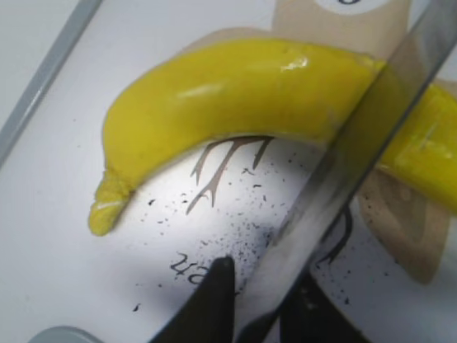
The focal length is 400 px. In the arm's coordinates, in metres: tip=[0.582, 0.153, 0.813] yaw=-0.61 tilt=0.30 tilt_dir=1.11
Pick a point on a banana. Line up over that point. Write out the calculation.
Banana: at (280, 88)
Where the gripper would land: (261, 262)
Offset right in the image ~ 0.006 m
Offset up in the image ~ 0.061 m
Image right, in the arm's axes = (cos(yaw), sin(yaw)) = (cos(-0.61), sin(-0.61)) = (0.820, -0.573)
Image up, in the arm's axes = (-sin(yaw), cos(yaw)) = (0.573, 0.820)
Move = offset right * image right + offset up * image up = 0.006 * (0.820, -0.573) + 0.061 * (0.573, 0.820) = (0.040, 0.047) m
Goal = tip + move = (0.582, 0.153) + (0.040, 0.047) = (0.622, 0.200) m
Distance to move = sqrt(0.040**2 + 0.047**2) = 0.062 m
Lined up already (within 0.02 m)? 0.062 >= 0.02, so no
